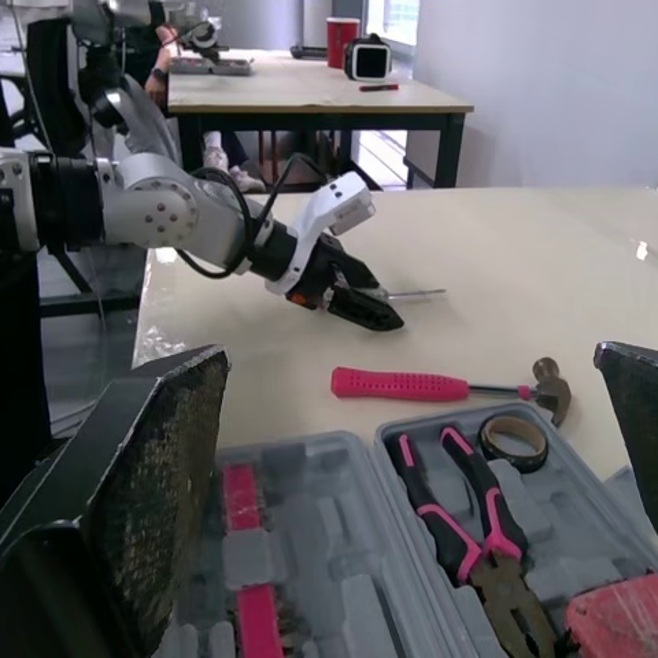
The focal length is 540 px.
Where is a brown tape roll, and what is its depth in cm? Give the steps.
Position in the image: (509, 425)
Edges: (482, 426), (546, 457)
Size in pixels = √((546 − 482)² + (457 − 426)²) = 71 px
Physical size ≈ 4.3 cm
Depth = focal length × physical size ÷ size in pixels = 540 × 4.3 ÷ 71 = 32.7 cm
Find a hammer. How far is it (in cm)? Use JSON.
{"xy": [351, 383], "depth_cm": 38.7}
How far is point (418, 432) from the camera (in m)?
0.342
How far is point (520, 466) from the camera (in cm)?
32.4
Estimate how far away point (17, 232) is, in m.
0.330
